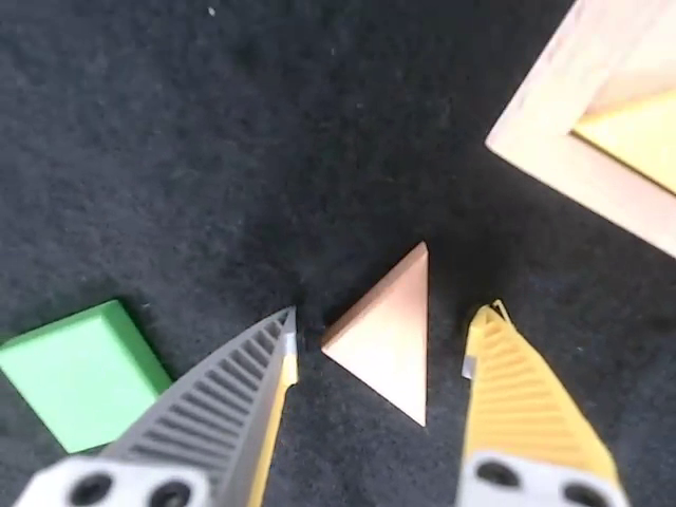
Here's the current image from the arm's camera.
Measured in 3D, the distance from the surface at (33, 127) to the surface at (311, 442) is 10.5 centimeters.
From where the picture was taken, the surface at (396, 48) is about 9.3 centimeters away.
Comparing the surface at (470, 296) with the surface at (508, 95), the nearer to the camera is the surface at (508, 95).
